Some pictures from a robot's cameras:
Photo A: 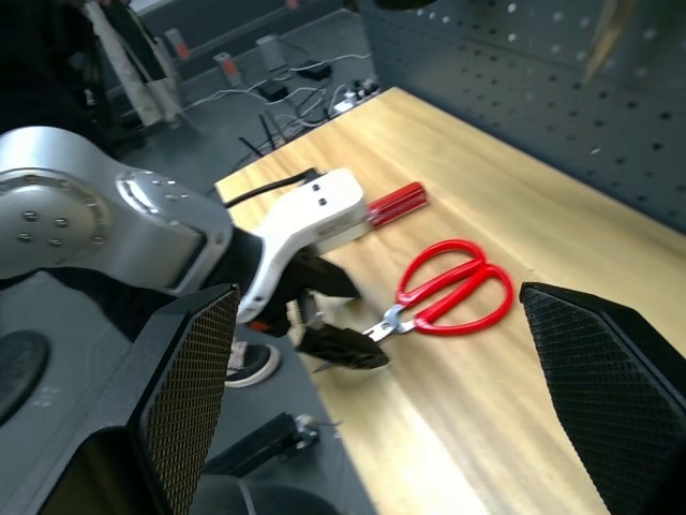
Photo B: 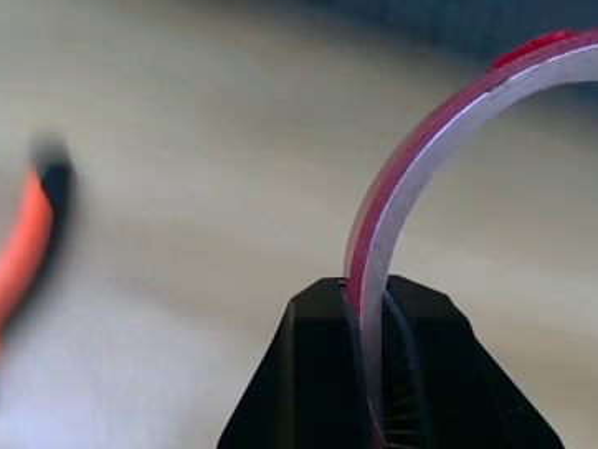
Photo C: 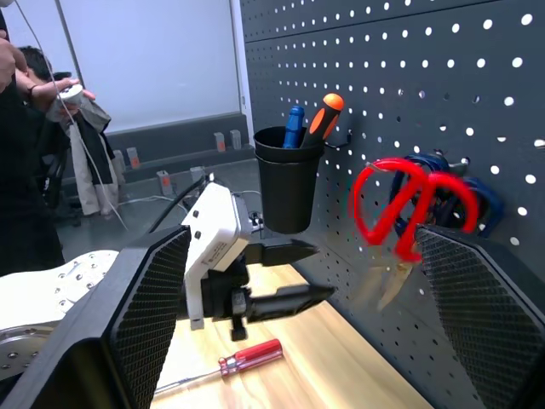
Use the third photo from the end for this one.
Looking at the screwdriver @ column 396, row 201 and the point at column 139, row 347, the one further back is the screwdriver @ column 396, row 201.
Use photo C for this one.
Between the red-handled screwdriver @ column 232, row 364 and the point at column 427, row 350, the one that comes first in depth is the point at column 427, row 350.
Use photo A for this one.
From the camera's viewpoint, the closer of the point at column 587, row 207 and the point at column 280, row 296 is the point at column 280, row 296.
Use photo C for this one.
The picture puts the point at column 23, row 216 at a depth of 90.0 centimetres.
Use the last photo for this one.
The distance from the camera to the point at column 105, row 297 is 6.6 centimetres.
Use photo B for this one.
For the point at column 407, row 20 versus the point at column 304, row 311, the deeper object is the point at column 407, row 20.
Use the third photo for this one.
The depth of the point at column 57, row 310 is 21.4 centimetres.
